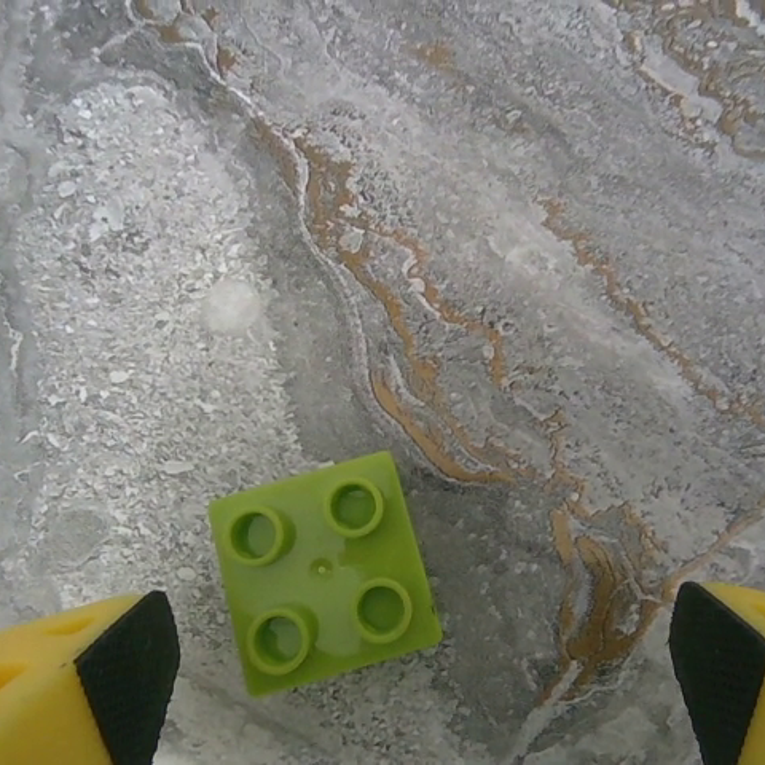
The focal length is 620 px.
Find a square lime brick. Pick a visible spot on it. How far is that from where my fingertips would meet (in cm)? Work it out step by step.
Where the fingertips would meet: at (421, 618), depth ≈ 9.3 cm
Square lime brick: at (319, 557), depth ≈ 9.9 cm
Forward = object depth - fingertip depth = 9.9 - 9.3 = 0.6 cm
Right of the fingertips ≈ -1.6 cm
Down from the fingertips ≈ -0.8 cm
Straight-line distance = √(forward² + right² + down²) = √(0.6² + (-1.6)² + (-0.8)²) = 1.9 cm
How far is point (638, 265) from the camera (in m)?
0.131
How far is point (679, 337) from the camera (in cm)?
12.7
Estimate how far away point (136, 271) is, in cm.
13.2
